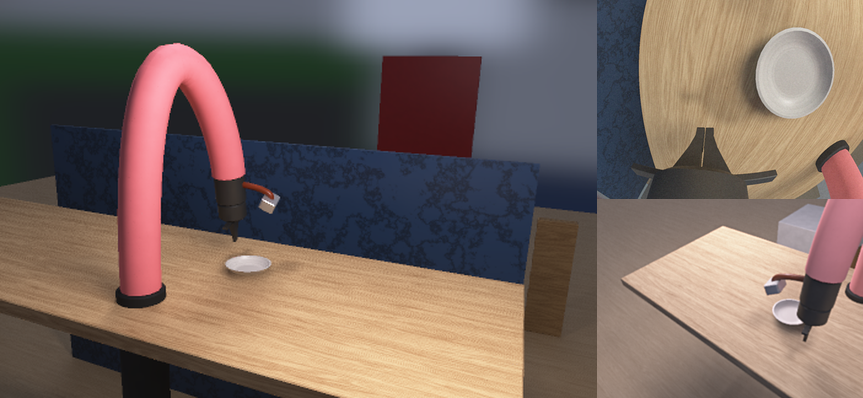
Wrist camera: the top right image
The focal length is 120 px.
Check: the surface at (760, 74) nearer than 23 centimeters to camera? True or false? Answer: True.
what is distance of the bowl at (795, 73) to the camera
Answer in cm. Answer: 11.8 centimeters.
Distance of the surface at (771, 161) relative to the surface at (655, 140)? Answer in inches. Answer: The distance is about 8.9 inches.
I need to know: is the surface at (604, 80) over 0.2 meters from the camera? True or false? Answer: True.
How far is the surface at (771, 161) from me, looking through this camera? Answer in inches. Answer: Roughly 7.5 inches.
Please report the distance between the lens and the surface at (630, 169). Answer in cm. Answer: It's 47.4 centimeters away.
